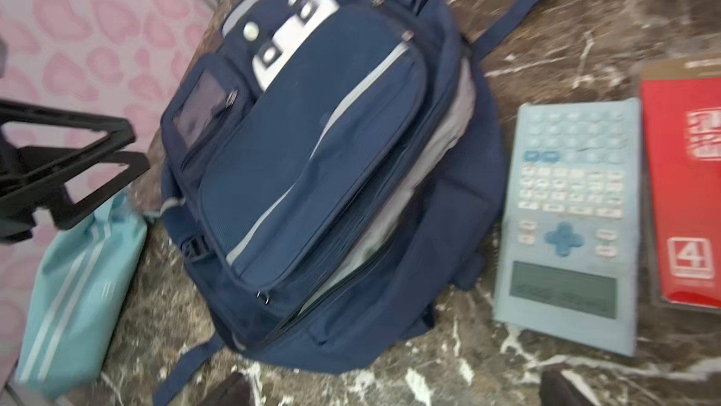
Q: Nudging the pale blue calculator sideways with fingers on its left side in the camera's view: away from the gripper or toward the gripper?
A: Away from the gripper
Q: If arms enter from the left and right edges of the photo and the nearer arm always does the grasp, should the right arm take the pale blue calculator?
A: Yes
